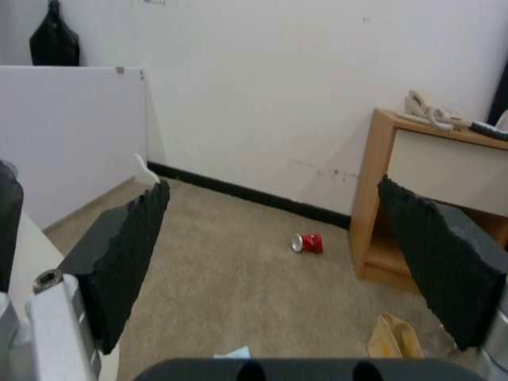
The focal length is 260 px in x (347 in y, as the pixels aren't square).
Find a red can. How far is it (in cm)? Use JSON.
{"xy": [309, 242], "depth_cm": 101.7}
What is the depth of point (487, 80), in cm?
95.5
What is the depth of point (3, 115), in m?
0.710
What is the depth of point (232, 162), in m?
1.284
